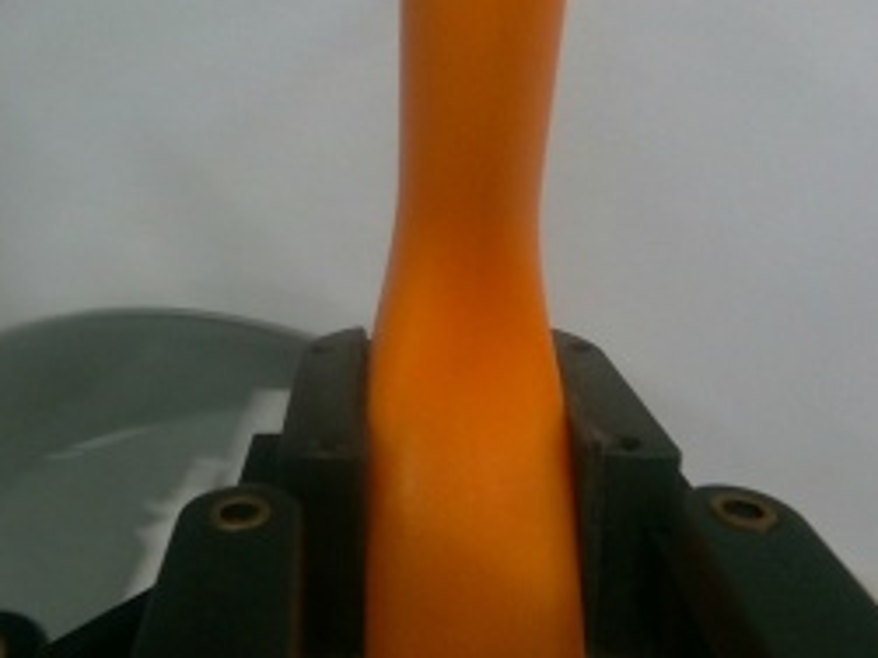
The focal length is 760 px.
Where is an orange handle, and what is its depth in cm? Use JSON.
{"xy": [473, 544], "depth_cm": 7.4}
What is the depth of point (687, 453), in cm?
17.0
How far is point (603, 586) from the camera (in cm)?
7.6
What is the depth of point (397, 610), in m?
0.072
